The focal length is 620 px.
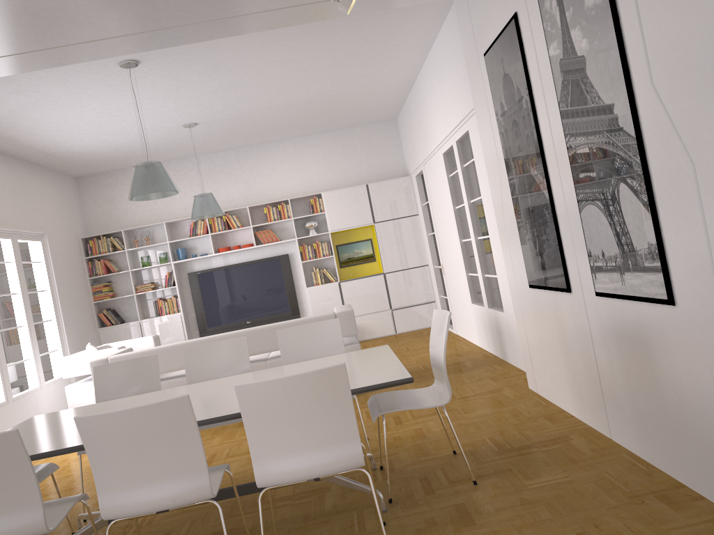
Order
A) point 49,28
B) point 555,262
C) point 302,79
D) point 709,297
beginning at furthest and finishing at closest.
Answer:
point 302,79
point 49,28
point 555,262
point 709,297

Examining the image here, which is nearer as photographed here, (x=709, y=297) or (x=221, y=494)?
(x=709, y=297)

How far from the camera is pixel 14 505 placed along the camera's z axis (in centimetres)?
257

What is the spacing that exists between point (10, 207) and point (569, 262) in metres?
6.91

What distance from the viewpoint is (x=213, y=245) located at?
9.95m

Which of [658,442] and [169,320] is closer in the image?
[658,442]

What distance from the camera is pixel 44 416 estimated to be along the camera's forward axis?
4.01m

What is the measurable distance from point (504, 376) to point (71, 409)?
3648 millimetres

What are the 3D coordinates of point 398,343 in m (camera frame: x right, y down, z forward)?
(0.60, 1.29, 8.95)

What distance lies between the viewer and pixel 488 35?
4459 mm

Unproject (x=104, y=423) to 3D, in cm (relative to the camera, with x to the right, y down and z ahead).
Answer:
(-103, 69, 252)

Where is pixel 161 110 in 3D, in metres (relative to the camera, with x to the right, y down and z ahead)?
(-2.32, -1.71, 7.33)

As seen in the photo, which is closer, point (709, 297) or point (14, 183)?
point (709, 297)

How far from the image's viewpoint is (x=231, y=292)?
10056mm

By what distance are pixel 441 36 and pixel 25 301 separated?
5869mm

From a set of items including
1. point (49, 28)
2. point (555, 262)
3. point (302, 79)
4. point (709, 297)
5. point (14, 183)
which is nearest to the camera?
point (709, 297)

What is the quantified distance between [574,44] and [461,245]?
14.6 ft

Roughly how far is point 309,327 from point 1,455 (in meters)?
2.40

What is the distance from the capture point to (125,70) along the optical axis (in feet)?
19.2

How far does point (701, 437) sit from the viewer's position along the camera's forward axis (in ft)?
8.84

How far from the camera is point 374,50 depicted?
666 cm

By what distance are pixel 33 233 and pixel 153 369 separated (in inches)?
187

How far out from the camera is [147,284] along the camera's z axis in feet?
32.3
